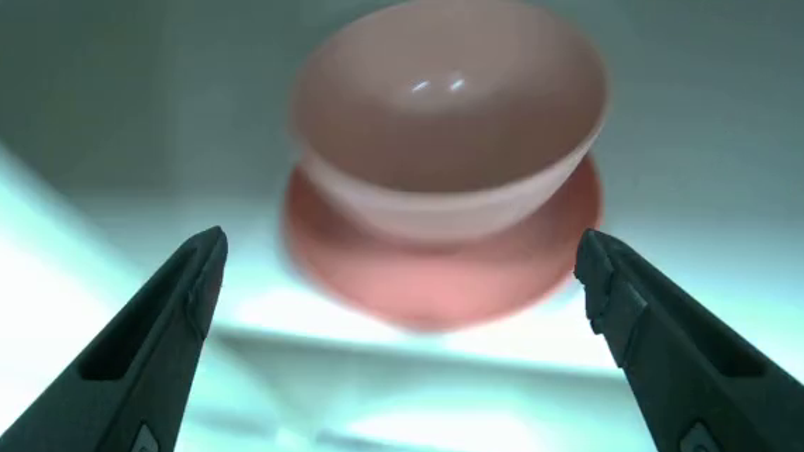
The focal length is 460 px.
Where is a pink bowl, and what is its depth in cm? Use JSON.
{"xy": [451, 90], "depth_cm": 25.0}
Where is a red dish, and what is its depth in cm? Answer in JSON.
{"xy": [451, 287], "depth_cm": 21.4}
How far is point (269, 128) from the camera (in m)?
0.300
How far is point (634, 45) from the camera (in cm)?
28.8
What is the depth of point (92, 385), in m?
0.072
